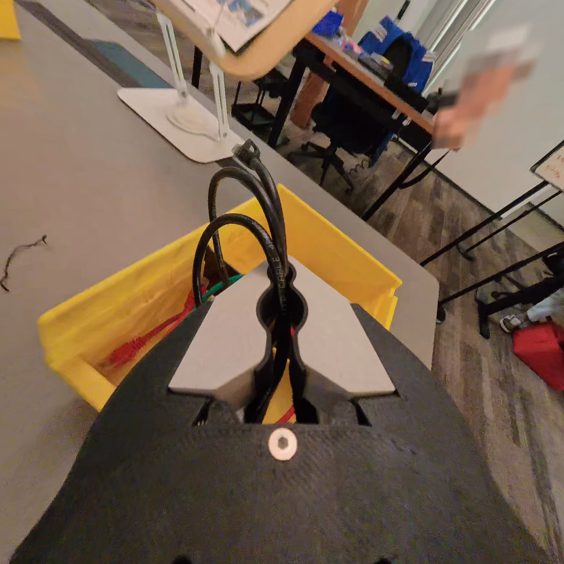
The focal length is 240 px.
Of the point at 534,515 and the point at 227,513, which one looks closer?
the point at 227,513

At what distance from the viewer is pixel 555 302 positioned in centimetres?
180.8

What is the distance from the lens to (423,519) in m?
0.04

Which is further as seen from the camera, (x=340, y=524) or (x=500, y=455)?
(x=500, y=455)

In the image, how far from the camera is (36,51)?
424 mm

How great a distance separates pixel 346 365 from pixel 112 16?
3616mm

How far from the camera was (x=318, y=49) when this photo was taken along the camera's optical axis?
4.327 feet

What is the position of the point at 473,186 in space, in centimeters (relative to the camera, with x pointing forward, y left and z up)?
(362.6, -294.1, 147.0)

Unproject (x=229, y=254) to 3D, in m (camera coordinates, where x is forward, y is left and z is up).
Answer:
(0.319, 0.071, 0.037)

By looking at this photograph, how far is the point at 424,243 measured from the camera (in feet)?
7.57

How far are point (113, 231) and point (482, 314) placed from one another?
8.257 feet

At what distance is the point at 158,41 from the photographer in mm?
2288

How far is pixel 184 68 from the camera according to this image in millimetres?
2217

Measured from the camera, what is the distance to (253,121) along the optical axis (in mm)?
1965

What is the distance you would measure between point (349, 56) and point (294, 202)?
5.070ft

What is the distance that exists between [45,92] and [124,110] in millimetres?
107

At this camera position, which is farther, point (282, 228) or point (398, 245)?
point (398, 245)

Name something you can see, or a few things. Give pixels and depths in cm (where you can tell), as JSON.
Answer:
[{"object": "yellow bin", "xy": [320, 241], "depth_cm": 32.9}, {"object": "short black thread scrap", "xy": [11, 257]}, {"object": "coiled black ethernet cord", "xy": [244, 219]}]
